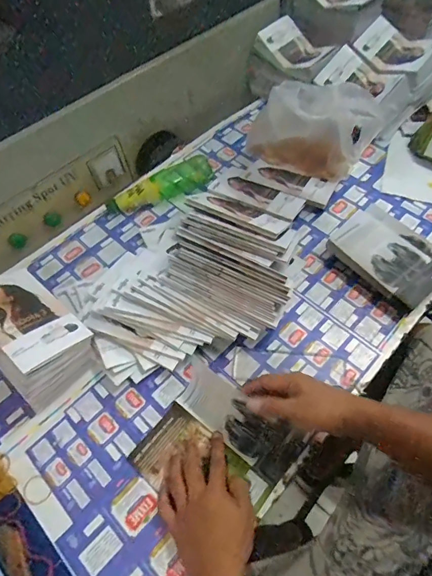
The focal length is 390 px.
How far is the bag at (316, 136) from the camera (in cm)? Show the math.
Edges: (250, 129), (382, 129)
True size ~ 24.6 cm
Apparent size = 382 - 250 = 132 px
Depth = focal length * true size / apparent size = 390 * 24.6 / 132 = 72.7 cm
